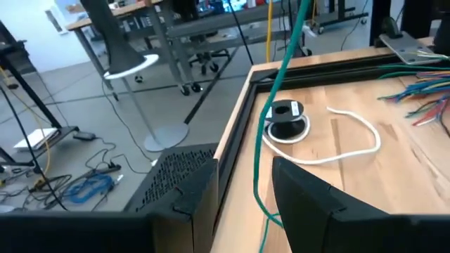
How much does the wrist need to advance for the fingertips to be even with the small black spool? 9.8 in along the approach axis.
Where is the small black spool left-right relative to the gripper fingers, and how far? Close to 3.2 in right.
